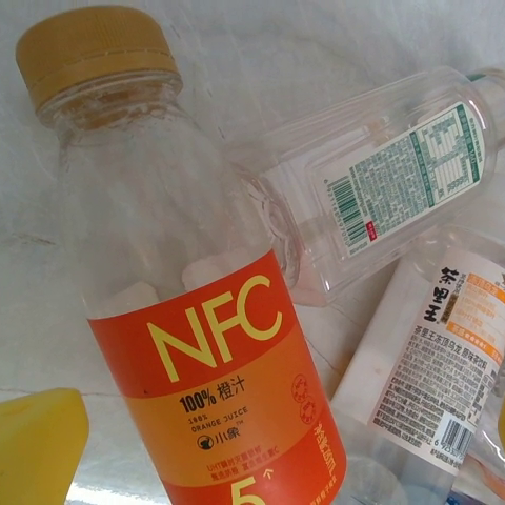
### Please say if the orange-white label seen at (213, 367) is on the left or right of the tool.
left

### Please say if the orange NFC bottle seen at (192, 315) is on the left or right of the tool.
left

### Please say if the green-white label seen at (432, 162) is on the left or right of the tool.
right

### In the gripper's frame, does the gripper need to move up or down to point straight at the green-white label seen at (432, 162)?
up

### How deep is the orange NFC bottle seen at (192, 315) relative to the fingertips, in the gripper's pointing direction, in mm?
15 mm

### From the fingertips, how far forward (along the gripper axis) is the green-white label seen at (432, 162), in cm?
7.2 cm

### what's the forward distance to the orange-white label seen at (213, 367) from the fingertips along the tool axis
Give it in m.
0.011 m

